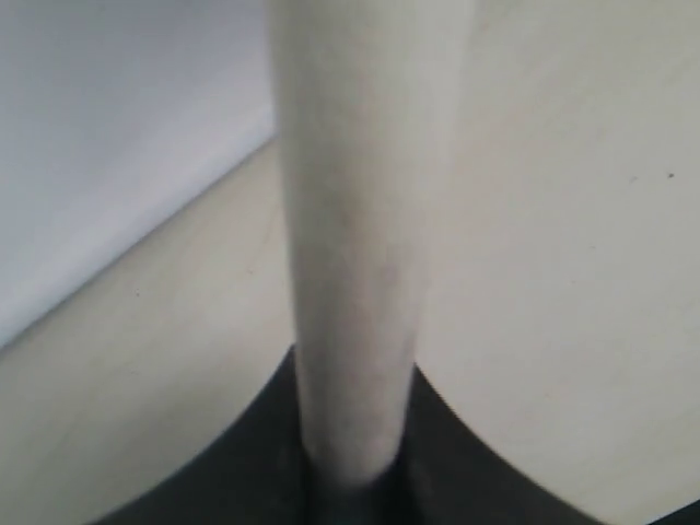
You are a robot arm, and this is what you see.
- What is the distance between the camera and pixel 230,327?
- Estimated at 176 millimeters.
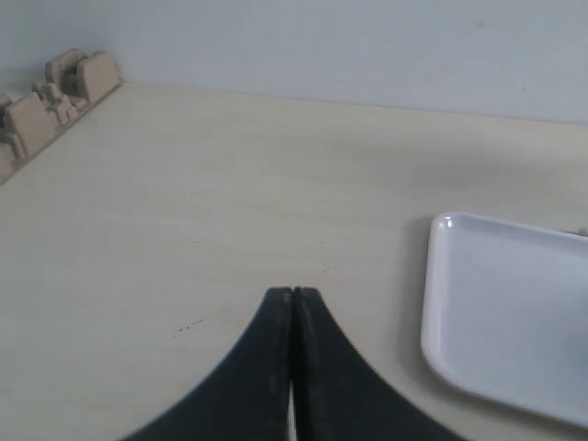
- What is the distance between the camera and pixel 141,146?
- Estimated at 552 millimeters.
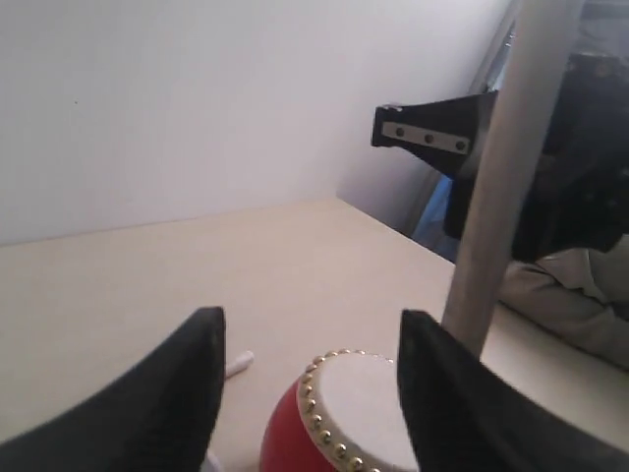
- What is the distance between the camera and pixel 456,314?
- Estimated at 155 millimeters.
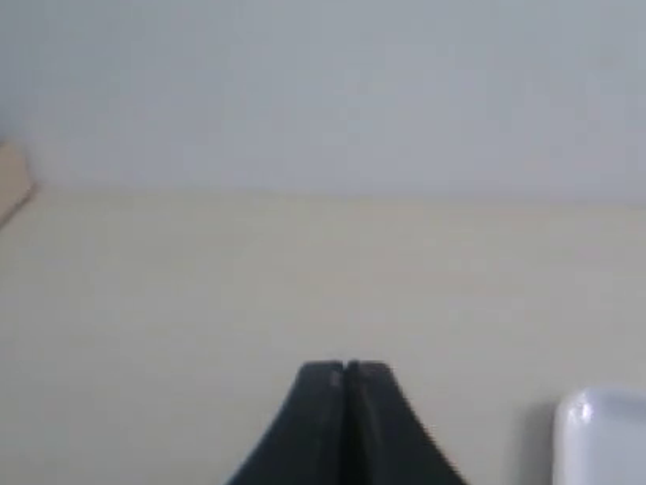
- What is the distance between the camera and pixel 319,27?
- Estimated at 648 millimeters.
